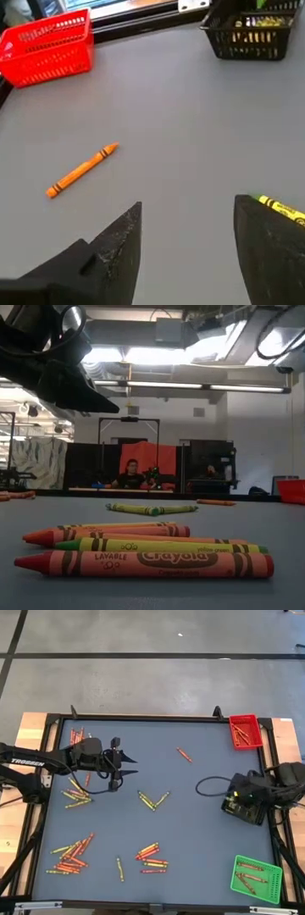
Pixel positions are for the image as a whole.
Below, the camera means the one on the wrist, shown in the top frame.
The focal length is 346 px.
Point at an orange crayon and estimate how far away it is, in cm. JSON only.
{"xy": [80, 171], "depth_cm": 35.8}
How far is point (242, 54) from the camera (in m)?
0.440
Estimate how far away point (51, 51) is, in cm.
49.6
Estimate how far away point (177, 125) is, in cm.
38.5
